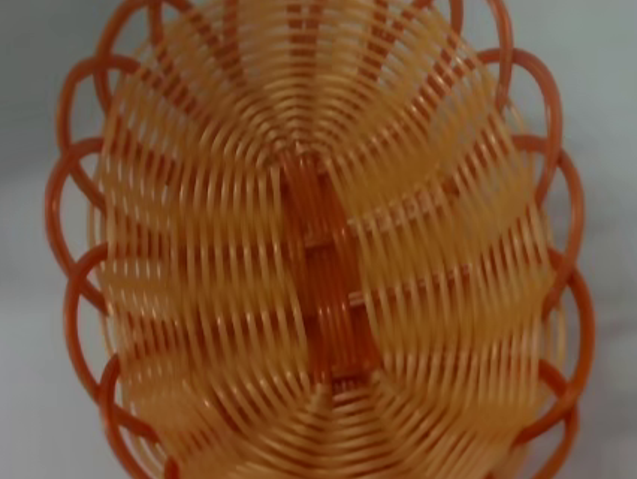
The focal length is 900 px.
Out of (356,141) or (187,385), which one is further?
(356,141)

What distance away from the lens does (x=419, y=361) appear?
0.232 metres

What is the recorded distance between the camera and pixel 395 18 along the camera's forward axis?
259 millimetres

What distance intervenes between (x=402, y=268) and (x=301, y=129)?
0.181ft

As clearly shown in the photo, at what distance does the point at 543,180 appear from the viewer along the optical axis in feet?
0.743

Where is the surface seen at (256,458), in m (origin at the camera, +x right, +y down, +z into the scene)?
(-0.015, 0.053, 0.219)

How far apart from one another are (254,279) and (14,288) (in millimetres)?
67

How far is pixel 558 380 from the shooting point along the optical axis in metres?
0.201

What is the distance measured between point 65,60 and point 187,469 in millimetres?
152

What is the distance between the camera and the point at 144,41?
0.877 feet

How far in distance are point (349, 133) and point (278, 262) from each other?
0.046 metres

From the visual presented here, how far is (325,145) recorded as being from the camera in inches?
10.57

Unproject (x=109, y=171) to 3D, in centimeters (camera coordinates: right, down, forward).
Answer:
(-5.5, -1.8, 24.0)

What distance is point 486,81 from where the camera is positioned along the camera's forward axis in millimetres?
244

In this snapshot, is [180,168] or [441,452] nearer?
[441,452]

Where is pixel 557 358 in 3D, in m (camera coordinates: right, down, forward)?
(0.060, 0.030, 0.227)

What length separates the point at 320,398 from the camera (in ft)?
0.749

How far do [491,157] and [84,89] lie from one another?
124mm

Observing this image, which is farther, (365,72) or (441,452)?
(365,72)

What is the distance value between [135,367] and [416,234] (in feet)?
0.278

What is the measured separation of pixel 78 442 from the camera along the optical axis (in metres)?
0.231
